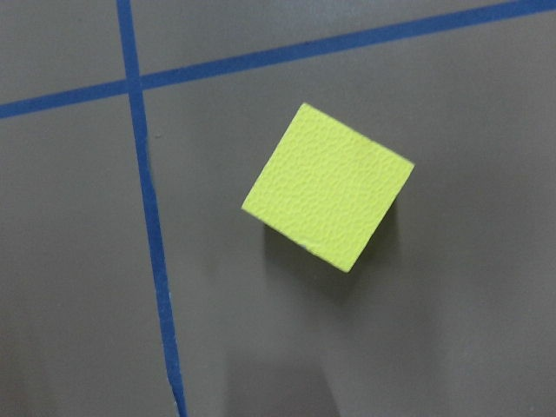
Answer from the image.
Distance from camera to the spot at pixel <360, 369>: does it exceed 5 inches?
yes
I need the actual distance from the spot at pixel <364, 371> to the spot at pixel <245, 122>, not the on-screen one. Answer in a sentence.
I'd say 6.5 inches.
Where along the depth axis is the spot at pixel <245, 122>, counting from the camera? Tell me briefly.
Roughly 9.6 inches from the viewpoint.
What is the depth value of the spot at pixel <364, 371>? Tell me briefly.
Estimated at 9.4 inches.
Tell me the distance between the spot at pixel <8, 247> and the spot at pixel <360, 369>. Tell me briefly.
approx 9.5 inches
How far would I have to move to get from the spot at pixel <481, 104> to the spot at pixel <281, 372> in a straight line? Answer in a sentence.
It's about 7.7 inches.
